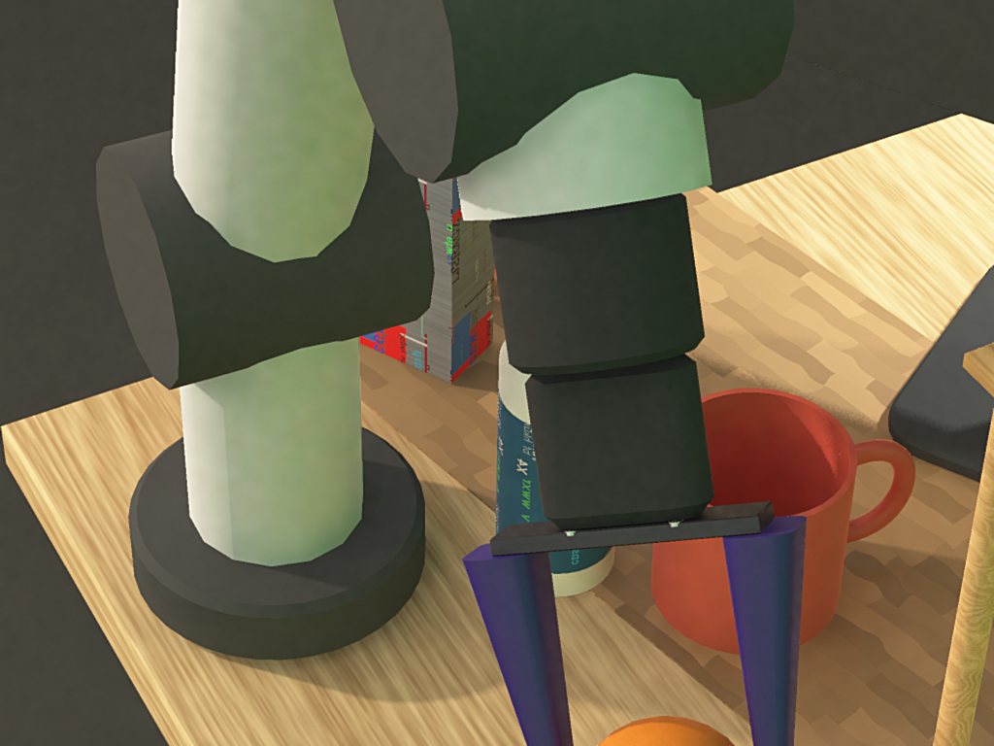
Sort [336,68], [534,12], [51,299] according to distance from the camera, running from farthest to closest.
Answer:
[51,299], [336,68], [534,12]

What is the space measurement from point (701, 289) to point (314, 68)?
459 mm

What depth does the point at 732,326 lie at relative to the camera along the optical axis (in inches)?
56.17

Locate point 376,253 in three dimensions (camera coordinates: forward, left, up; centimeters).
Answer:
(114.0, 4.9, 4.9)

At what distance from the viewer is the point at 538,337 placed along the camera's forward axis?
857 millimetres

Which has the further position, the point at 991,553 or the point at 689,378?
the point at 991,553

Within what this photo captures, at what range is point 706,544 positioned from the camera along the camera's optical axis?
1221 millimetres

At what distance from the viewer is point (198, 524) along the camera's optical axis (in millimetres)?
1259

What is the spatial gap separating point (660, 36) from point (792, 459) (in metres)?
0.48

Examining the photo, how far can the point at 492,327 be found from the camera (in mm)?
1407

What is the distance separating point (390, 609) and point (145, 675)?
0.373 feet

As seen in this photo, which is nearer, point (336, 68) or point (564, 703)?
point (564, 703)

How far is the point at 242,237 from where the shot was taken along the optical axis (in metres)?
1.11

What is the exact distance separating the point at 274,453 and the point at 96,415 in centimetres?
19.7

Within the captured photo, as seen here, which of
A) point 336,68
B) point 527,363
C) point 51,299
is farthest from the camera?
point 51,299

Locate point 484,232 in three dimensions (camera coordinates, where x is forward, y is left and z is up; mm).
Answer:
(1357, 6, 68)

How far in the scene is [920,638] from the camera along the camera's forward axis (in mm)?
1266

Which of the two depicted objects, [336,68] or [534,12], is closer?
[534,12]

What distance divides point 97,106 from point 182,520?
5.113 ft

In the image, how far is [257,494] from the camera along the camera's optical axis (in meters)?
1.22

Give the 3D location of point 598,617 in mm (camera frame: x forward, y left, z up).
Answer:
(1275, -46, -111)

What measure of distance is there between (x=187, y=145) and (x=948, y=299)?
1.659ft

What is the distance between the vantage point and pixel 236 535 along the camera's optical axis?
1.24 m
